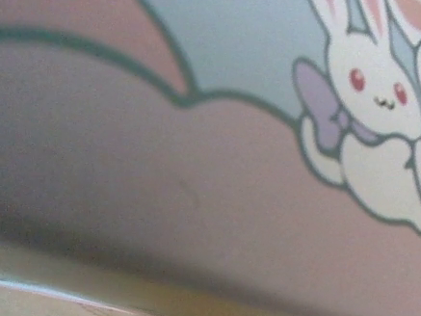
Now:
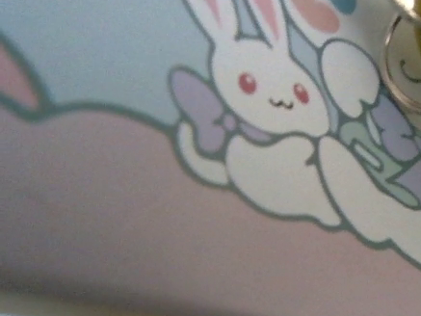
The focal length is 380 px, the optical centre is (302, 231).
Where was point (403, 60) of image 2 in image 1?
moved
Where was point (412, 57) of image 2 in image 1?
moved
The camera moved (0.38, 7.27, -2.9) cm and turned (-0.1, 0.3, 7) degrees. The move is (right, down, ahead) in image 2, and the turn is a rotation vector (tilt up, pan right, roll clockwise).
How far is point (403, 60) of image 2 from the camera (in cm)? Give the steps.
Match in image 1: it moved, so can't triangulate
Depth by eye ≈ 5.2 cm
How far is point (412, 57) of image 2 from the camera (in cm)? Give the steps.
Match in image 1: it moved, so can't triangulate
Depth by eye ≈ 5.2 cm
